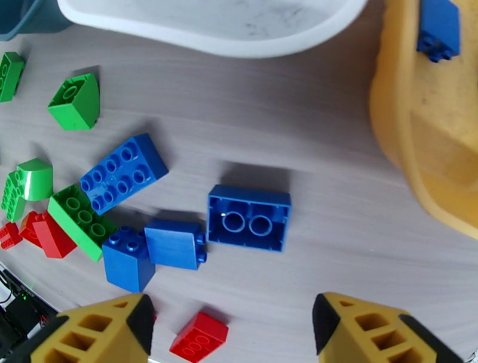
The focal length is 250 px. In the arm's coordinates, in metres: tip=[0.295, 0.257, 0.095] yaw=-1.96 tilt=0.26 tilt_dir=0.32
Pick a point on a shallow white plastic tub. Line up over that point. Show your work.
Shallow white plastic tub: at (231, 28)
Where the gripper would land: (258, 241)
Offset right in the image ≈ -0.018 m
Offset up in the image ≈ 0.126 m
Image right, in the arm's axes = (cos(yaw), sin(yaw)) = (cos(-1.96), sin(-1.96)) = (-0.379, -0.925)
Image up, in the arm's axes = (-sin(yaw), cos(yaw)) = (0.925, -0.379)
Move = offset right × image right + offset up × image up = -0.018 × (-0.379, -0.925) + 0.126 × (0.925, -0.379) = (0.123, -0.031) m
New position = tip + move = (0.295, 0.257) + (0.123, -0.031) = (0.418, 0.226) m
Distance to move = √(0.123² + (-0.031)²) = 0.127 m
Lined up to begin with (within 0.02 m)? 0.127 ≥ 0.02, so no
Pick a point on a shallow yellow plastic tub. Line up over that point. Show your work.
Shallow yellow plastic tub: at (423, 101)
Where the gripper would land: (258, 241)
Offset right in the image ≈ 0.108 m
Offset up in the image ≈ 0.090 m
Image right, in the arm's axes = (cos(yaw), sin(yaw)) = (cos(-1.96), sin(-1.96)) = (-0.379, -0.925)
Image up, in the arm's axes = (-sin(yaw), cos(yaw)) = (0.925, -0.379)
Move = offset right × image right + offset up × image up = 0.108 × (-0.379, -0.925) + 0.090 × (0.925, -0.379) = (0.042, -0.134) m
New position = tip + move = (0.295, 0.257) + (0.042, -0.134) = (0.337, 0.123) m
Distance to move = √(0.042² + (-0.134)²) = 0.140 m
Lined up to begin with (within 0.02 m)? 0.140 ≥ 0.02, so no
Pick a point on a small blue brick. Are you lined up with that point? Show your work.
Small blue brick: at (135, 165)
Where the gripper would land: (258, 241)
Offset right in the image ≈ -0.077 m
Offset up in the image ≈ 0.042 m
Image right, in the arm's axes = (cos(yaw), sin(yaw)) = (cos(-1.96), sin(-1.96)) = (-0.379, -0.925)
Image up, in the arm's axes = (-sin(yaw), cos(yaw)) = (0.925, -0.379)
Move = offset right × image right + offset up × image up = -0.077 × (-0.379, -0.925) + 0.042 × (0.925, -0.379) = (0.068, 0.055) m
New position = tip + move = (0.295, 0.257) + (0.068, 0.055) = (0.363, 0.312) m
Distance to move = √(0.068² + 0.055²) = 0.087 m
Lined up (within 0.02 m)? 0.087 ≥ 0.02, so no
